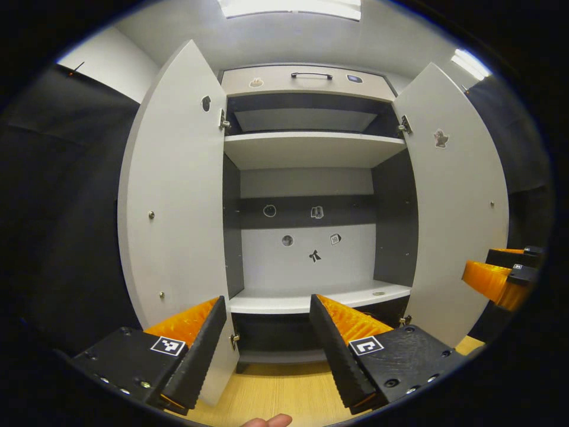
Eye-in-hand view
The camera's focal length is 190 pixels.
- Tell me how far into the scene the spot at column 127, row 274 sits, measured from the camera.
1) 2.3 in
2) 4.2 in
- 2
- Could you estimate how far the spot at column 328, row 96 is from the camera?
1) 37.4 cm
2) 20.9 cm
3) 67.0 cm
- 1
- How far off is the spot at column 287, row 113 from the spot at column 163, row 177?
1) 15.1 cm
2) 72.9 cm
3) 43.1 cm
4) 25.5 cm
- 3
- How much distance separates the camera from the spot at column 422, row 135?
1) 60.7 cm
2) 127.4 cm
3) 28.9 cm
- 3
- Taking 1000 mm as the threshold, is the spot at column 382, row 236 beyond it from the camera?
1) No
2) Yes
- 1
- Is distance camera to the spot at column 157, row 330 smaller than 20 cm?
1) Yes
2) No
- 1
